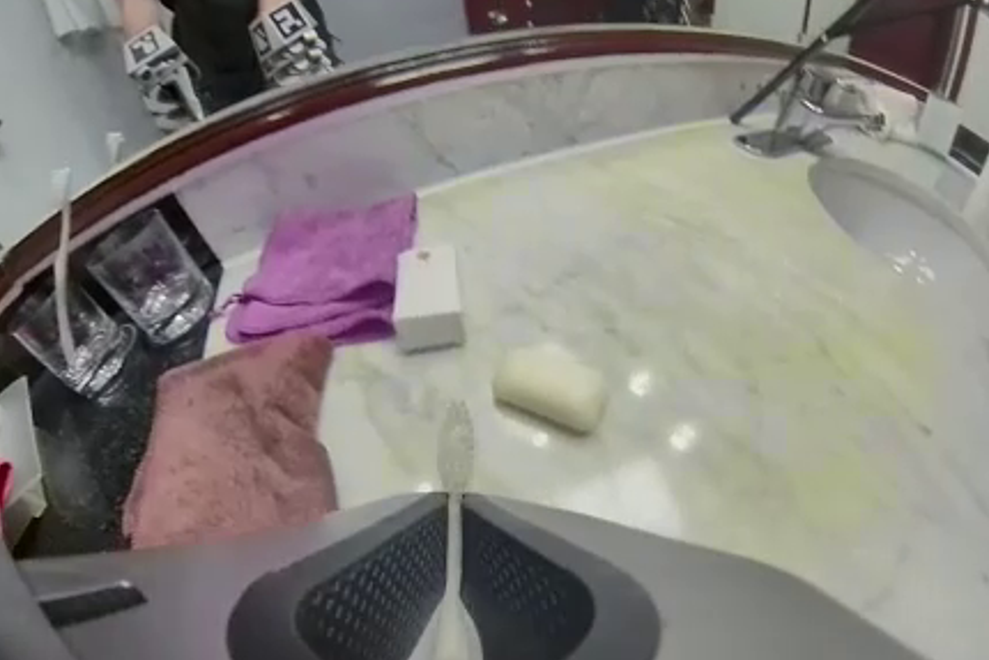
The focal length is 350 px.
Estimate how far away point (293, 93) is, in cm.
25.1
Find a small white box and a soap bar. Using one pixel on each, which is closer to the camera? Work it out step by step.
Small white box: at (424, 297), depth ≈ 20.1 cm
Soap bar: at (550, 387), depth ≈ 16.3 cm
Depths: 16.3 < 20.1
Closer to the camera: soap bar
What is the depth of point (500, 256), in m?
0.262
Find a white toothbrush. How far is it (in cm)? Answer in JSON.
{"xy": [456, 456], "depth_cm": 11.7}
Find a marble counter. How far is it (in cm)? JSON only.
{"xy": [755, 385], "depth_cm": 15.7}
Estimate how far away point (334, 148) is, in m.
0.291
